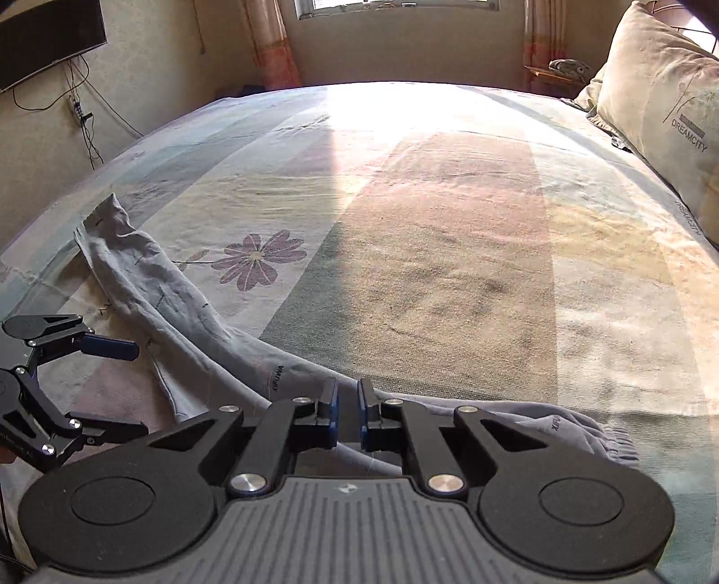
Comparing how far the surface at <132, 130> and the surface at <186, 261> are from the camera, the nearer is the surface at <186, 261>.
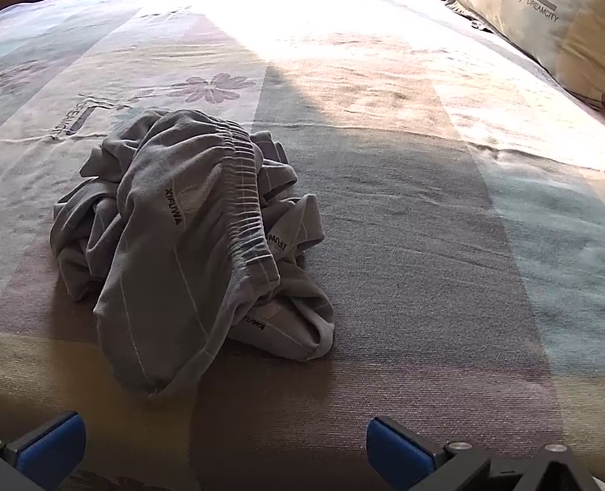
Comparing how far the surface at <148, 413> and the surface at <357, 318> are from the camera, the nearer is the surface at <148, 413>.
